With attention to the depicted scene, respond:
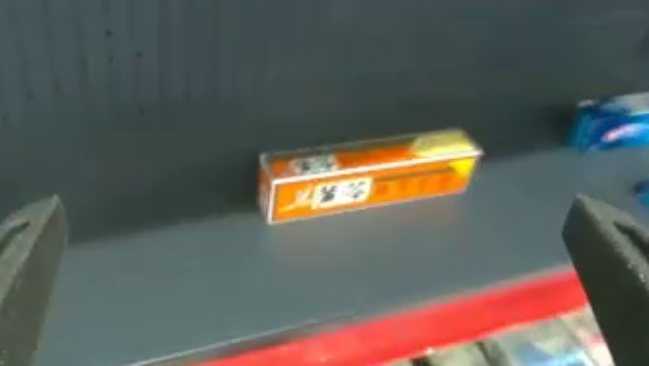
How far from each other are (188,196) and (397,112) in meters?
0.253

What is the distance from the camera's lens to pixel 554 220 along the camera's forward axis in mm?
579

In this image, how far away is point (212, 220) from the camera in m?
0.527

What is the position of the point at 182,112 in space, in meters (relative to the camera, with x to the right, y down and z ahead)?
(-0.142, -0.070, 0.642)

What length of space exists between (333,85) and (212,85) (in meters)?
0.136

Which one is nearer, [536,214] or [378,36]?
[536,214]

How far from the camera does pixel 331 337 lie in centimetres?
46.0

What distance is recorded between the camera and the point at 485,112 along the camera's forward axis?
70.7cm

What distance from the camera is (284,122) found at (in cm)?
65.0

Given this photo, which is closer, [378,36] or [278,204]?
[278,204]

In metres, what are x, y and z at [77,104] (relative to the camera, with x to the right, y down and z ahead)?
(-0.237, -0.075, 0.609)

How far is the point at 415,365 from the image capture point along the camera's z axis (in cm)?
93.2

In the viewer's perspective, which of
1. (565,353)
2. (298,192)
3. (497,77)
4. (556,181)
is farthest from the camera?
(565,353)

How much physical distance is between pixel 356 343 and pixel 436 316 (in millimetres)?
68

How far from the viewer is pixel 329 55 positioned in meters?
0.690

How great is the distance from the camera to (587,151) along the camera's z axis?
0.673 m

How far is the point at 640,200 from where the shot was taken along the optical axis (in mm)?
621

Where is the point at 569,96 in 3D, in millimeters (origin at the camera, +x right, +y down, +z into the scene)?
(273, -94, 753)

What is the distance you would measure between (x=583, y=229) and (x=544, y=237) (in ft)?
1.490

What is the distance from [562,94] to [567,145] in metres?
0.100

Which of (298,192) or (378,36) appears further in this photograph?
(378,36)

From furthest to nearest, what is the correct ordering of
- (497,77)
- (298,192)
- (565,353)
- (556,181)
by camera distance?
(565,353) > (497,77) > (556,181) > (298,192)

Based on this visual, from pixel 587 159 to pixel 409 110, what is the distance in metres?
0.182
